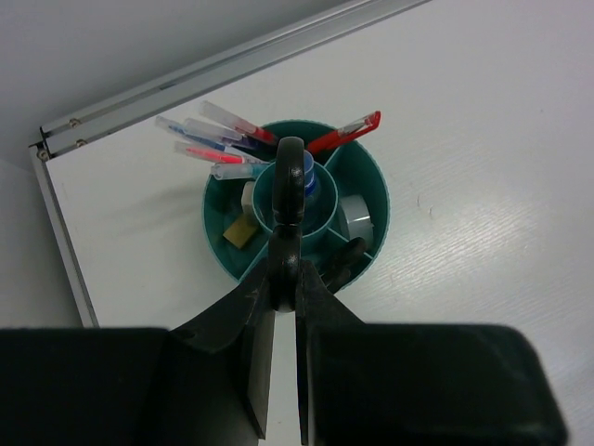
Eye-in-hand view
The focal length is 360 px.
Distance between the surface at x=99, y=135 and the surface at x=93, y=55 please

0.086 metres

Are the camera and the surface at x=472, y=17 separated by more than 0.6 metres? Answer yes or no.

no

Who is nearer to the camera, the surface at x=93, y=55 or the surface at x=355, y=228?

the surface at x=355, y=228

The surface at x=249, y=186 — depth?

0.284 metres

